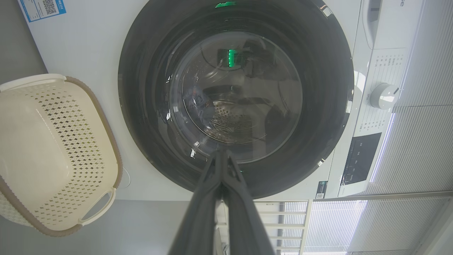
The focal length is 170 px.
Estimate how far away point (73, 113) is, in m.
0.391
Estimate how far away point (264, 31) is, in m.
0.309
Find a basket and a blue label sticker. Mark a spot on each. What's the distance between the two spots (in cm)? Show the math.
Basket: pixel (62, 167), depth ≈ 41.5 cm
Blue label sticker: pixel (46, 11), depth ≈ 32.6 cm
Gap in the image plane ≈ 34.5 cm
Depth gap = 41.5 - 32.6 = 8.9 cm
Distance = √(gap in the image plane² + depth gap²) = √(34.5² + 8.9²) = 35.6 cm
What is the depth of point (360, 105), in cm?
34.9
